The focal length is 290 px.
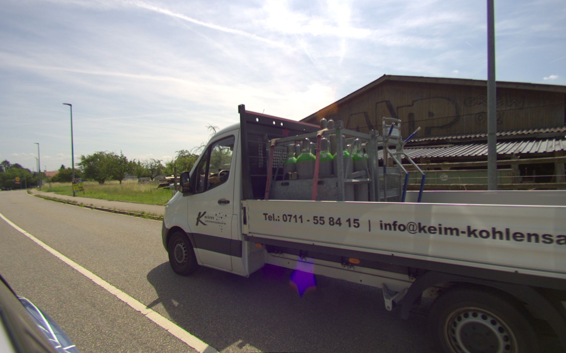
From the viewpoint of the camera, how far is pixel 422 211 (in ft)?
7.08

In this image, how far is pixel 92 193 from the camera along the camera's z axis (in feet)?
92.5

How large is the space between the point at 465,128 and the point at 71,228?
438 inches

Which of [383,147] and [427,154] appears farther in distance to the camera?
[383,147]

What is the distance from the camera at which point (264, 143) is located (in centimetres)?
358

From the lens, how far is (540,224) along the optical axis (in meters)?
1.76

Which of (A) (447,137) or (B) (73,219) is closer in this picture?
(A) (447,137)

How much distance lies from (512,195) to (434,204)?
947 mm

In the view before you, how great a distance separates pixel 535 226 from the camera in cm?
177

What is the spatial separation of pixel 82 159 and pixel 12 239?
218ft

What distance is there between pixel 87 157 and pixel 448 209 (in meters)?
76.0

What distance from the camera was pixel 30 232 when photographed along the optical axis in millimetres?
9087

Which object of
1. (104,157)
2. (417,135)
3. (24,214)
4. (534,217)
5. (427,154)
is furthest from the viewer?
(104,157)

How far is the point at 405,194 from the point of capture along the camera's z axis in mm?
2557

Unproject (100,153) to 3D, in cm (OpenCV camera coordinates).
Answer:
(-3948, -467, 6514)

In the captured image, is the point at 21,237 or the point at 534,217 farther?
the point at 21,237

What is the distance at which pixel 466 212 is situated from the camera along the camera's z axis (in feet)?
6.45

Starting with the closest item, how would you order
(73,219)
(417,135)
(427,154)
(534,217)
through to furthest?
(534,217)
(427,154)
(417,135)
(73,219)

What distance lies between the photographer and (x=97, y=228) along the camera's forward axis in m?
9.53

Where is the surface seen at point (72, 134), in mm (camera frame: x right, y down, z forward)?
(-18616, -3612, 26523)

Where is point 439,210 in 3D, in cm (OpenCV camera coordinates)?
(114, 24, 209)

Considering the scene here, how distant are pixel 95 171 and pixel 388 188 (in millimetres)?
74054

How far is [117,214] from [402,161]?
45.4 ft
